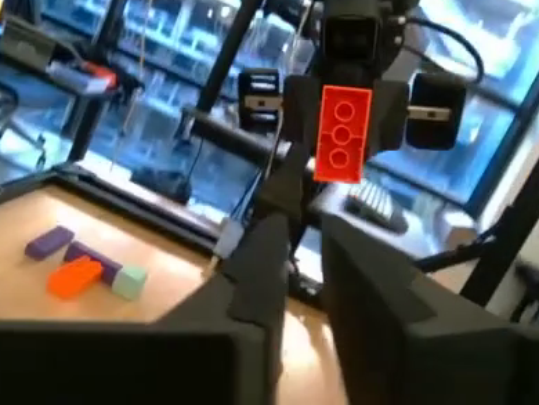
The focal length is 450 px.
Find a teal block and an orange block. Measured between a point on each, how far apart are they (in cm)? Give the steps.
Teal block: at (127, 285), depth ≈ 55.6 cm
Orange block: at (76, 275), depth ≈ 52.7 cm
Difference across the image ≈ 5.6 cm
Depth difference = 55.6 − 52.7 = 2.9 cm
Distance = √(difference across the image² + depth difference²) = √(5.6² + 2.9²) = 6.3 cm
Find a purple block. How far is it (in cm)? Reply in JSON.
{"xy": [57, 238], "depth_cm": 59.2}
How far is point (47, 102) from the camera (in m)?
3.01
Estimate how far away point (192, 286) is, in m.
0.66
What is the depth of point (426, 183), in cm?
347.8
